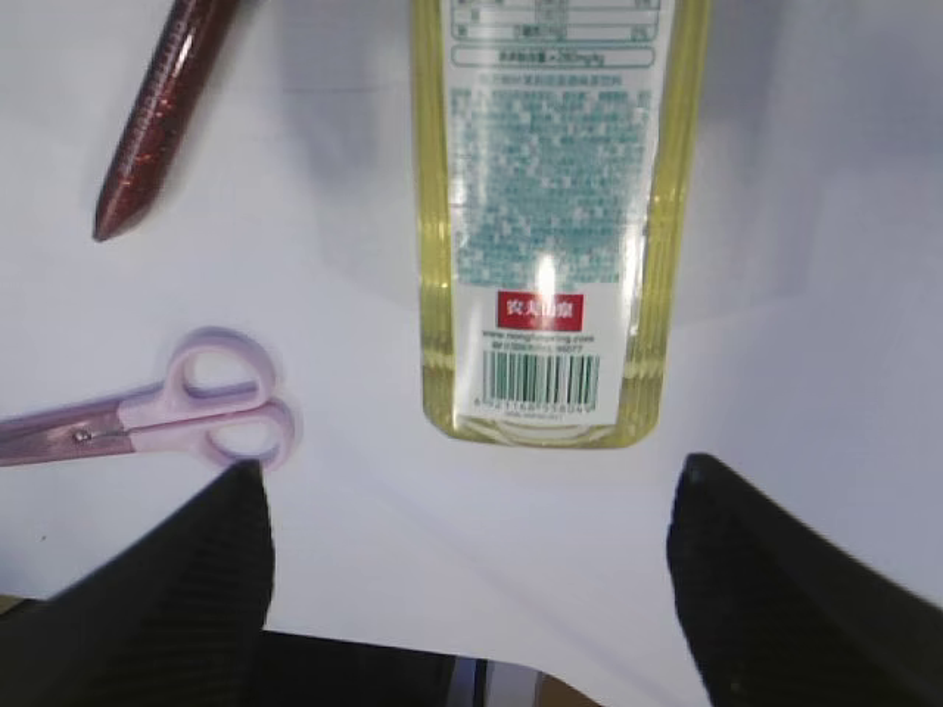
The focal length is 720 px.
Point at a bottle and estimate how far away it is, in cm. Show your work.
Pixel: (541, 220)
Opposite edges: (419, 223), (681, 223)
Apparent size = 681 - 419 = 262 px
True size ≈ 5.5 cm
Distance from the camera = focal length × true size / apparent size = 720 × 5.5 / 262 = 15.1 cm
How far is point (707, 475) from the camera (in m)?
0.108
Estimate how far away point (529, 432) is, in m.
0.166
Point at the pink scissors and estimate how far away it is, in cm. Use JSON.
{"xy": [161, 413], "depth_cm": 24.7}
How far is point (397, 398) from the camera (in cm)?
23.9
